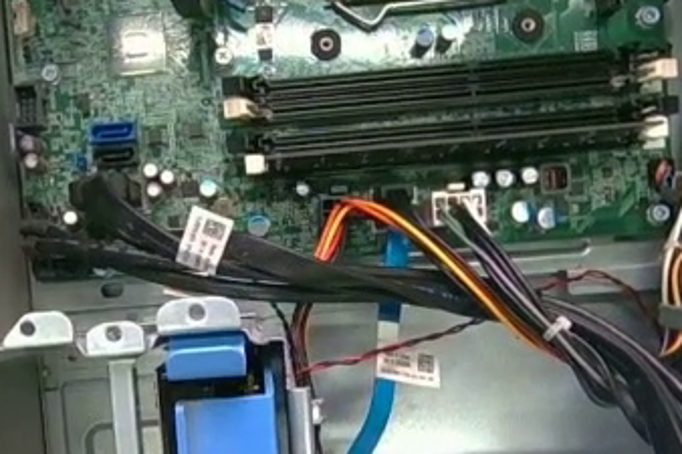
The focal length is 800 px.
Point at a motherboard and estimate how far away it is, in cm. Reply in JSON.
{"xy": [261, 35], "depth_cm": 30.2}
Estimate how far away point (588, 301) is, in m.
0.310
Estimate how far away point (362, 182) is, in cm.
29.9
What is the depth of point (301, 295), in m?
0.249
